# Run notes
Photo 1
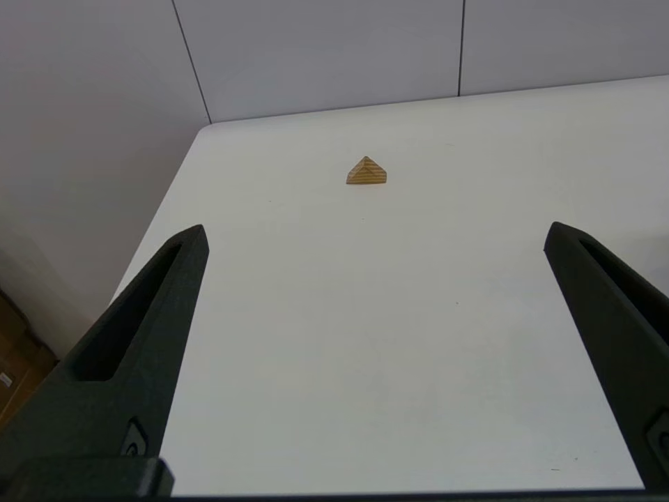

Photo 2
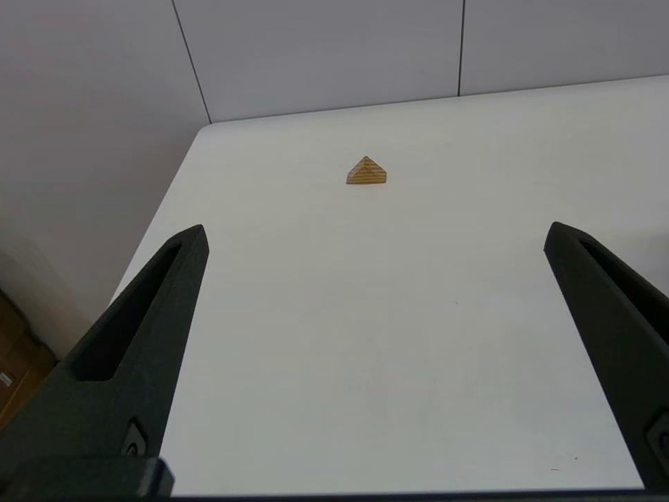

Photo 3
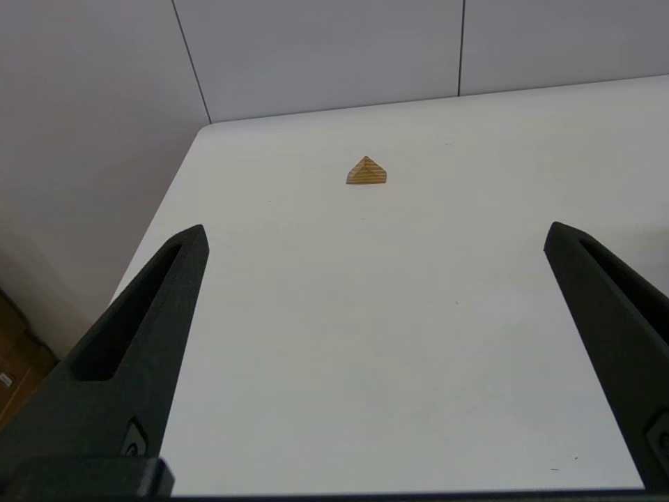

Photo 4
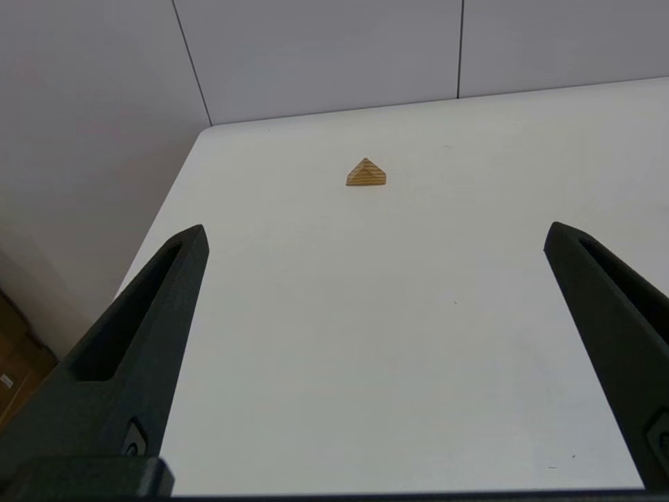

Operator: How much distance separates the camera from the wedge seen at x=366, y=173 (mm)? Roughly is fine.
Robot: 544 mm
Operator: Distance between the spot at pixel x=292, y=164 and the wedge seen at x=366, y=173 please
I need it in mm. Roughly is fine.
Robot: 112 mm
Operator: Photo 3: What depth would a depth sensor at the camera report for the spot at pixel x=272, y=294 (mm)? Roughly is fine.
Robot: 417 mm
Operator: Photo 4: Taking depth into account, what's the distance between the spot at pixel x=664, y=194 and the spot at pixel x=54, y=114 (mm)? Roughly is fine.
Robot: 863 mm
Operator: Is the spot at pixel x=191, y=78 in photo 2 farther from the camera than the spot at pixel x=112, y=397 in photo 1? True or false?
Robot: True
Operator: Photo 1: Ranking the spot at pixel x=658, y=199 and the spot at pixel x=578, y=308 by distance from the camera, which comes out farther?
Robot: The spot at pixel x=658, y=199
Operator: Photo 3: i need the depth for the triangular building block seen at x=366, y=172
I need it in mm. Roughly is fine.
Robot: 542 mm
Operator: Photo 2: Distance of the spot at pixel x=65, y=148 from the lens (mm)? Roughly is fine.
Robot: 775 mm
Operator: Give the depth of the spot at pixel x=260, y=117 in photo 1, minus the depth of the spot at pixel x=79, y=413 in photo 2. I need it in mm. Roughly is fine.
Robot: 664 mm
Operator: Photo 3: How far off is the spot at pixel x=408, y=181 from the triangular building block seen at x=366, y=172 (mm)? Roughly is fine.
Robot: 51 mm
